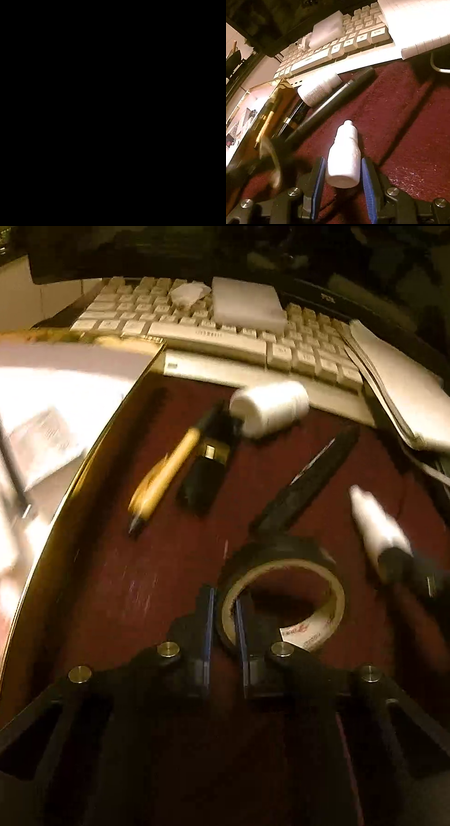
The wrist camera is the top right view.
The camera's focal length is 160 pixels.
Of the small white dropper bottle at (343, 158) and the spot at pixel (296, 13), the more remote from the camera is the spot at pixel (296, 13).
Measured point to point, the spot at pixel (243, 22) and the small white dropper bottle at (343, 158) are 452 millimeters apart.
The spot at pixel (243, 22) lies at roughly 340 millimeters from the camera.
